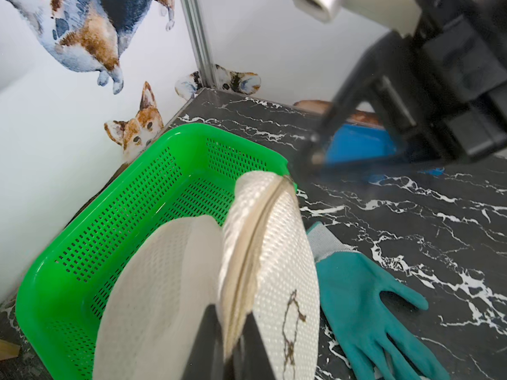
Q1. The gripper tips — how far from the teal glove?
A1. 0.367 metres

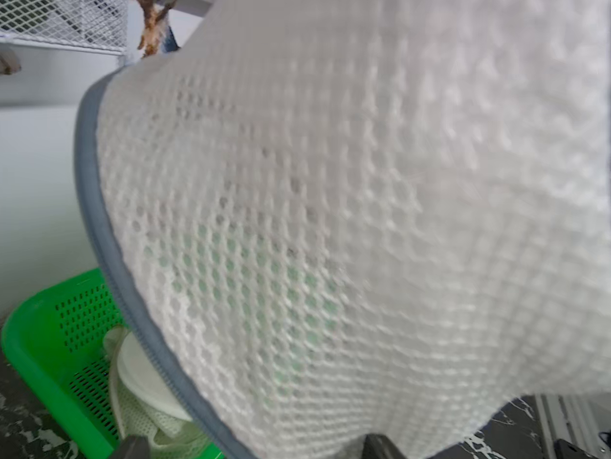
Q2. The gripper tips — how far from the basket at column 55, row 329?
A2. 0.369 metres

